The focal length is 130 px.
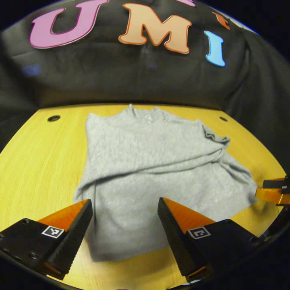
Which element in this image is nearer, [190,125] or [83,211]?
[83,211]

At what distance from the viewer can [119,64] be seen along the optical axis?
0.39m

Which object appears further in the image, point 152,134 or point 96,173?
point 152,134

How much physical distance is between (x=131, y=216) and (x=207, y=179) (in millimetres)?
184

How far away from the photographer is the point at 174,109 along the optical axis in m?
0.57

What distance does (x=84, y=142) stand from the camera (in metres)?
0.29

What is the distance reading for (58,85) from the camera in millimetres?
372

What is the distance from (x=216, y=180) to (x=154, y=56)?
20.41 inches

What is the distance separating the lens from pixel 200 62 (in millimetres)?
453

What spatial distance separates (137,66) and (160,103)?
0.23m

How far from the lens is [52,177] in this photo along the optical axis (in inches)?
7.51

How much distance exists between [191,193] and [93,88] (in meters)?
0.51

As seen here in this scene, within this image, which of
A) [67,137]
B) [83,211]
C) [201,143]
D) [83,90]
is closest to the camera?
[83,211]

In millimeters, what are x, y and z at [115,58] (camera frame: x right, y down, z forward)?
(-94, -365, 368)

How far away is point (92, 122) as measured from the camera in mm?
355

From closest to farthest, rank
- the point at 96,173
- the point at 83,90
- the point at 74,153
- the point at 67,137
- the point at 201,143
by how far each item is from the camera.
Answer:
the point at 96,173 → the point at 74,153 → the point at 67,137 → the point at 201,143 → the point at 83,90

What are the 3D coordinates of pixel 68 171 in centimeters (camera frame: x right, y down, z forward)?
(-14.6, 5.7, 21.3)

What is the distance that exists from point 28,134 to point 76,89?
0.882 feet

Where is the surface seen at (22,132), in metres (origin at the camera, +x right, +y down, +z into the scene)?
(-0.399, -0.052, 0.281)

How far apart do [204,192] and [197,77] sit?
0.57 metres

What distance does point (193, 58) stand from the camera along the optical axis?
17.09 inches

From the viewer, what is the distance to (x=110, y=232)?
14.2cm

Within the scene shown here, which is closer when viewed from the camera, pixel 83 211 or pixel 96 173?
pixel 83 211
